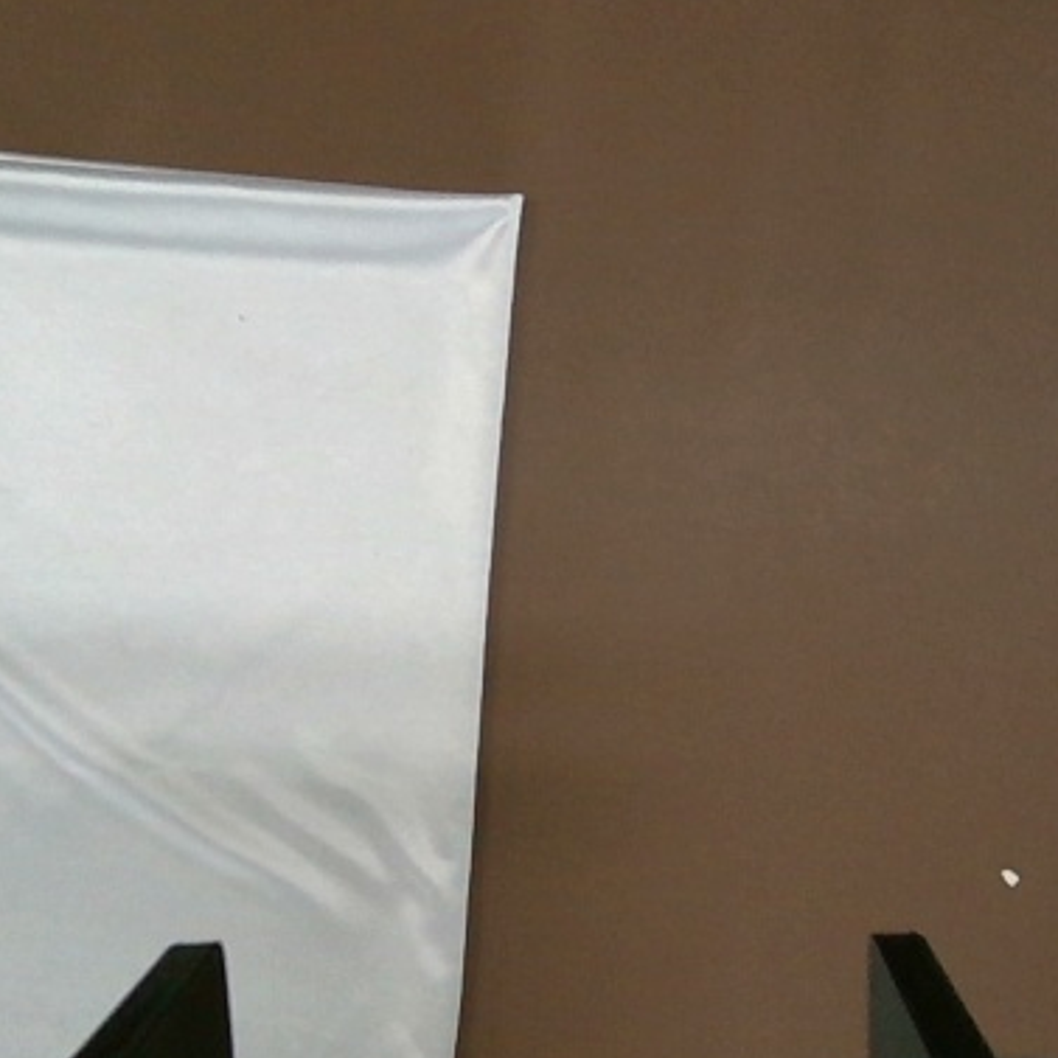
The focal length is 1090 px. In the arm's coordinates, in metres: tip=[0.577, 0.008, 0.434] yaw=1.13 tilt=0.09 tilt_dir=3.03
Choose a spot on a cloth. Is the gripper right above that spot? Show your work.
Cloth: at (108, 461)
Going straight down, the gripper lands at: (620, 658)
Gap right in the picture ≈ -0.244 m
Gap up in the picture ≈ 0.100 m
Picture right, in the arm's axes = (cos(yaw), sin(yaw)) = (cos(1.13), sin(1.13)) = (0.427, 0.904)
Picture up, in the arm's axes = (-sin(yaw), cos(yaw)) = (-0.904, 0.427)
Move = gap right × picture right + gap up × picture up = -0.244 × (0.427, 0.904) + 0.100 × (-0.904, 0.427) = (-0.195, -0.178) m
New position = tip + move = (0.577, 0.008) + (-0.195, -0.178) = (0.382, -0.170) m
Length of the move = √((-0.195)² + (-0.178)²) = 0.264 m
Lined up (within 0.02 m)? 0.264 ≥ 0.02, so no
